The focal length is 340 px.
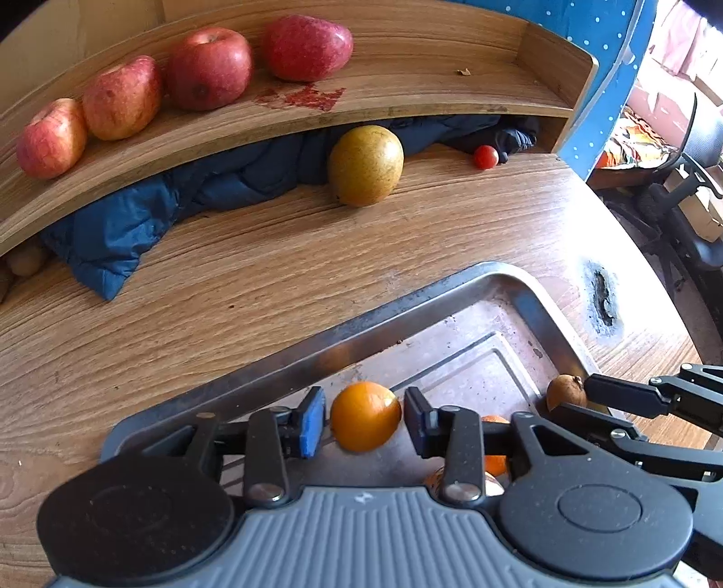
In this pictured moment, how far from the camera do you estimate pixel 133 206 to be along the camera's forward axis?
0.184 meters

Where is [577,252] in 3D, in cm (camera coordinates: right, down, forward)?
(18.6, -5.2, 24.6)

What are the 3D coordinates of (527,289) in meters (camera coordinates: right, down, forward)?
(0.110, -0.016, 0.208)

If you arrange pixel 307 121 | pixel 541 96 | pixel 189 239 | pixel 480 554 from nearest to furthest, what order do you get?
pixel 480 554
pixel 307 121
pixel 189 239
pixel 541 96

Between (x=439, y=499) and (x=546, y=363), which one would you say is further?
(x=546, y=363)

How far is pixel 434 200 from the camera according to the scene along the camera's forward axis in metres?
0.255

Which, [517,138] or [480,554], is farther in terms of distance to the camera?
[517,138]

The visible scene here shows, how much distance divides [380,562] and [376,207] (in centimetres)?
23.6

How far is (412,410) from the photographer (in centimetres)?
12.1

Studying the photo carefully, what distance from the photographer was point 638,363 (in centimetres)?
20.2

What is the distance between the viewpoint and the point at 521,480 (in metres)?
0.060

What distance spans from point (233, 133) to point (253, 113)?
25 millimetres

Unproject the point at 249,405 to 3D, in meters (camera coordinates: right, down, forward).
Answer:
(-0.061, 0.049, 0.167)

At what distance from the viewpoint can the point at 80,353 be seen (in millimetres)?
170

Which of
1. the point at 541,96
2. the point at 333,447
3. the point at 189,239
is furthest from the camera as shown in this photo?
the point at 541,96

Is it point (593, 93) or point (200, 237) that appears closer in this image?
point (200, 237)

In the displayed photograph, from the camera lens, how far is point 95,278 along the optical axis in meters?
0.186

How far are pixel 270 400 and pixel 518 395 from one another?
0.479 feet

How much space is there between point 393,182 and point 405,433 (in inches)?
6.55

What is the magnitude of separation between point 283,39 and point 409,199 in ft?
0.526

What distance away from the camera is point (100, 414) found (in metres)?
0.155

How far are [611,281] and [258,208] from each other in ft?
0.990

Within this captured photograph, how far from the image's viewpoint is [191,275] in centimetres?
20.6
